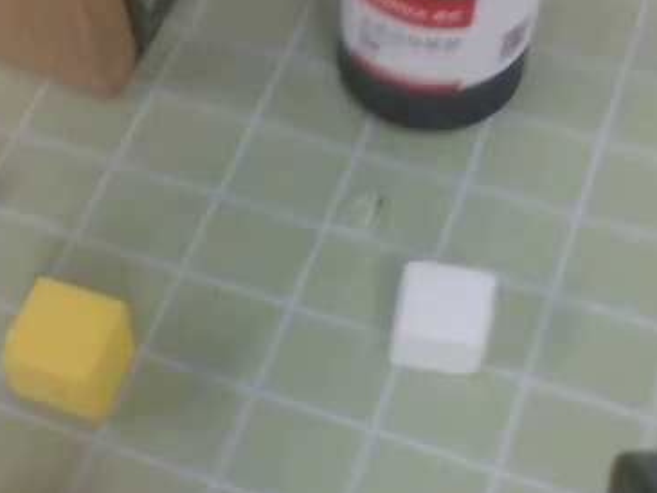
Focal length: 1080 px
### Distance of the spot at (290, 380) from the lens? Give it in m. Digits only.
0.425

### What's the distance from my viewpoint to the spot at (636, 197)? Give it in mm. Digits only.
483

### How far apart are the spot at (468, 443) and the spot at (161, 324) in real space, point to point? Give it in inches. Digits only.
5.2

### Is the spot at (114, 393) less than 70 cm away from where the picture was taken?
Yes.

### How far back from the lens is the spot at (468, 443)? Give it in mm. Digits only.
413

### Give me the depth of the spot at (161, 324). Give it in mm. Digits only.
437

